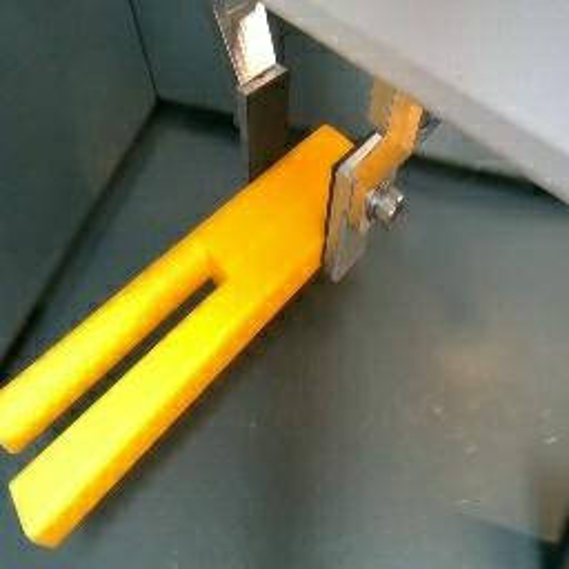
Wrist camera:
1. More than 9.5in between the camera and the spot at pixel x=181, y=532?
no
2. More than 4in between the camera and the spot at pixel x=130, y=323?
yes
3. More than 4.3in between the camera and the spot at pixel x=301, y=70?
yes
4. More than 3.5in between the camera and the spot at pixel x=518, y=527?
yes
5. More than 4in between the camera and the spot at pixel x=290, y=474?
yes
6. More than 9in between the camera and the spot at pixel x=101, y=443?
no
